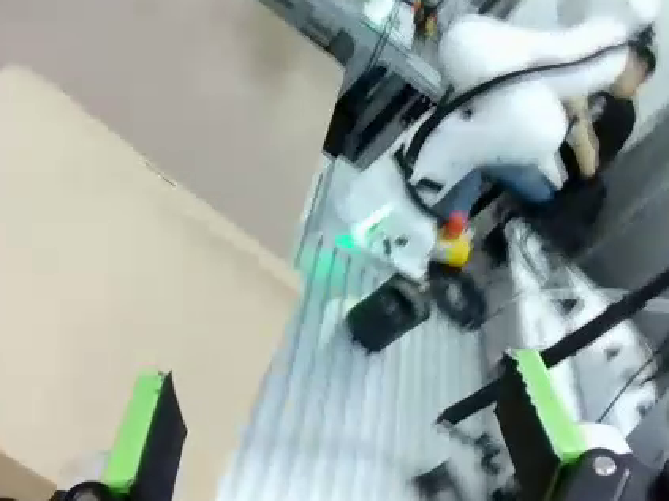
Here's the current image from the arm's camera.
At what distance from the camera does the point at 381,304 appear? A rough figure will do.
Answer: 0.81 metres.
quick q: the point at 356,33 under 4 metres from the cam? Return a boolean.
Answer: True
